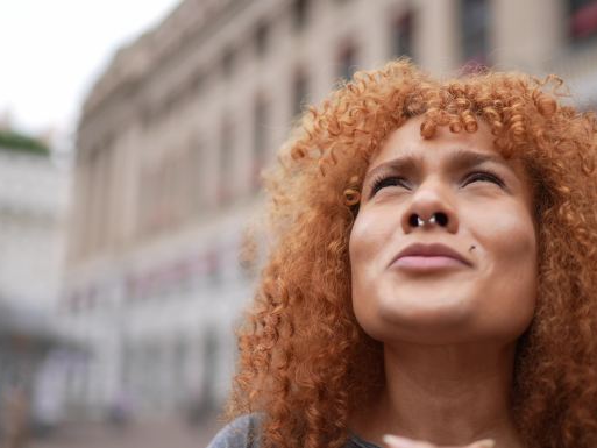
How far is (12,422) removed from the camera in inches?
380

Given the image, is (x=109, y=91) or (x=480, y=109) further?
(x=109, y=91)

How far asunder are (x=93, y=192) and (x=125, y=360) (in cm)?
884

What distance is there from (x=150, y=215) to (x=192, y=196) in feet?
11.6

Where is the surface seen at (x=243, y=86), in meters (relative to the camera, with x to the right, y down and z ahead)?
(-1.81, -4.54, 24.36)

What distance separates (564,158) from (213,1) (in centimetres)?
2592

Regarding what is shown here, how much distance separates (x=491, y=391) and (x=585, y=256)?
39cm

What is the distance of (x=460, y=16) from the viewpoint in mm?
15755

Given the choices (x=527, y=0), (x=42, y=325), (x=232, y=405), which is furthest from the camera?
(x=42, y=325)

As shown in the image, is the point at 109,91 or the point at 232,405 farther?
the point at 109,91

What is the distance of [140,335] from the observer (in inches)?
1159

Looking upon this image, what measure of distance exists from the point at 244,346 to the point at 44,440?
648 inches

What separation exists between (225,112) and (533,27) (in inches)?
537

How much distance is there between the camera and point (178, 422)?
23585 millimetres

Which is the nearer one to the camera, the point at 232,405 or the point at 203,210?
the point at 232,405

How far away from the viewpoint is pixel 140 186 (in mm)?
30592

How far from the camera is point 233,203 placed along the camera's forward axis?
2365 cm

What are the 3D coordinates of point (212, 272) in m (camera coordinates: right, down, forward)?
(-2.86, 1.62, 24.51)

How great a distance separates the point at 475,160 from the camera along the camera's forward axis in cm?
163

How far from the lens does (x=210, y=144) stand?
25802mm

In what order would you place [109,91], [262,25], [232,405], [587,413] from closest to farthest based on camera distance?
[587,413], [232,405], [262,25], [109,91]

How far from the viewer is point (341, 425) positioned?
5.42ft

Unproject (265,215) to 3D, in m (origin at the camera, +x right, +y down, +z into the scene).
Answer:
(-0.10, -0.02, 2.18)
